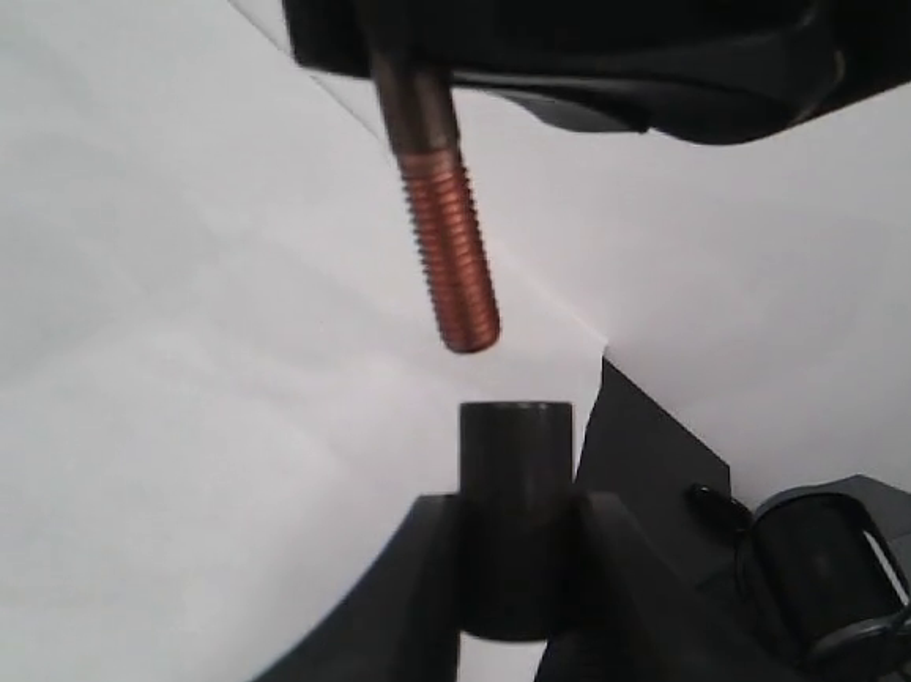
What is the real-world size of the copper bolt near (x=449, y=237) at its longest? about 1.7 in
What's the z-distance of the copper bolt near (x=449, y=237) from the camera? about 4.6 in
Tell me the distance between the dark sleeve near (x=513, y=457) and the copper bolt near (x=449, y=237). about 1.4 in
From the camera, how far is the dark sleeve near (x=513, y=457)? about 4.5 in
